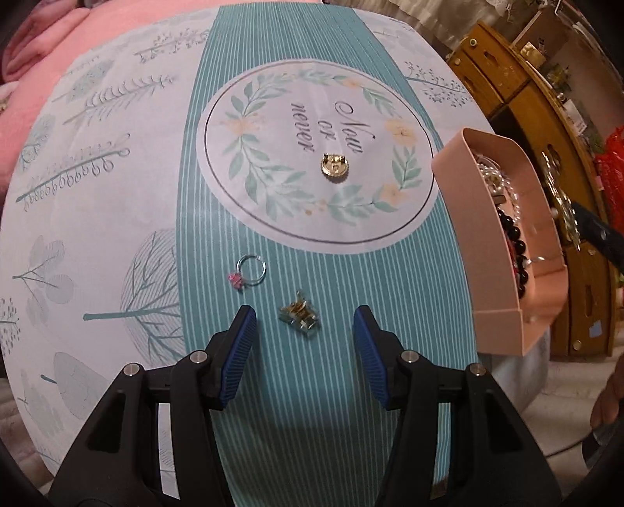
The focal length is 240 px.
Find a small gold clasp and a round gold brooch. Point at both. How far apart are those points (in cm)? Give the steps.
Small gold clasp: at (299, 315), depth: about 13.3 cm
Round gold brooch: at (334, 167), depth: about 16.2 cm
Offset in the image plane: about 9.8 cm
Depth offset = 16.2 - 13.3 = 2.9 cm
Total distance = sqrt(offset in the image plane^2 + depth offset^2) = sqrt(9.8^2 + 2.9^2) = 10.2 cm
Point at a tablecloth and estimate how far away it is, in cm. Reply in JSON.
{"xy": [117, 195], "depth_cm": 13.6}
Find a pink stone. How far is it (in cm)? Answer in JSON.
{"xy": [250, 271], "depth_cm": 13.9}
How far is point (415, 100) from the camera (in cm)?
20.8
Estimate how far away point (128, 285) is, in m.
0.124
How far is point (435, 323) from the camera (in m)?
0.149
